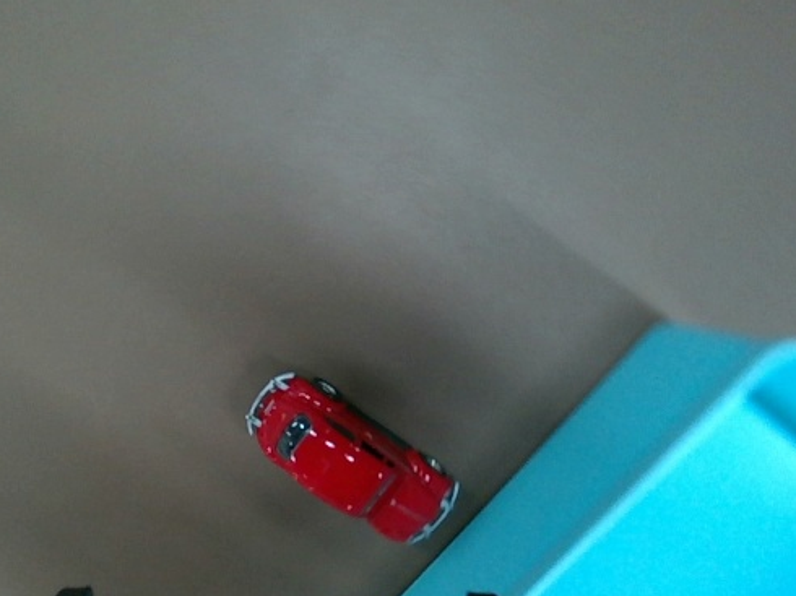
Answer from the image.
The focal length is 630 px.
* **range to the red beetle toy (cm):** 29.5
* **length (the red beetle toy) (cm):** 11.3
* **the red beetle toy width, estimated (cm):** 4.8
